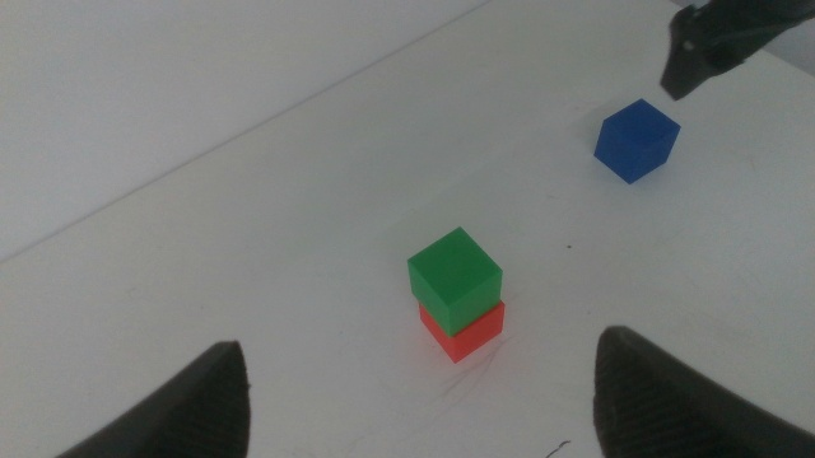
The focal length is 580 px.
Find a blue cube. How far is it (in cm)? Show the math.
Position in the image: (638, 132)
Edges: (607, 117), (663, 162)
Apparent size = √((663 − 607)² + (162 − 117)²) = 72 px
Physical size ≈ 7.1 cm
Depth = focal length × physical size / apparent size = 580 × 7.1 / 72 = 57.2 cm
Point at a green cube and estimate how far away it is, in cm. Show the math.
Position in the image: (456, 275)
Edges: (429, 246), (483, 314)
Apparent size = √((483 − 429)² + (314 − 246)²) = 87 px
Physical size ≈ 6.7 cm
Depth = focal length × physical size / apparent size = 580 × 6.7 / 87 = 44.7 cm
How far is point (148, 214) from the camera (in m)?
0.628
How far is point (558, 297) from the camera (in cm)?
51.1
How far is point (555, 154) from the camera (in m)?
0.606
